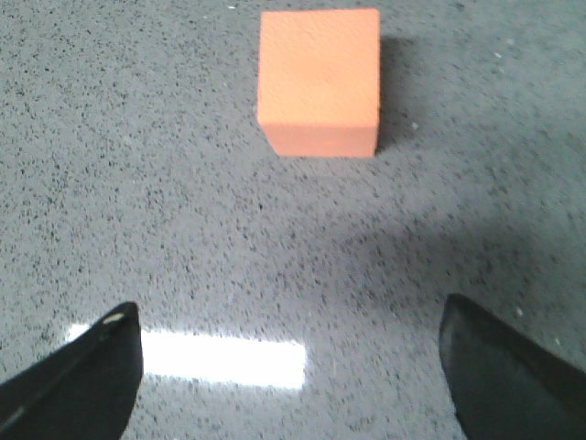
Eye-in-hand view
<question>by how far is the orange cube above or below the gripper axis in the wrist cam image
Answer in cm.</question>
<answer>up 6.3</answer>
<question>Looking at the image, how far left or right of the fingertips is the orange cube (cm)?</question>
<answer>right 1.1</answer>
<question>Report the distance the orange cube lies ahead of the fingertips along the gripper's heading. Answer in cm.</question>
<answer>14.2</answer>
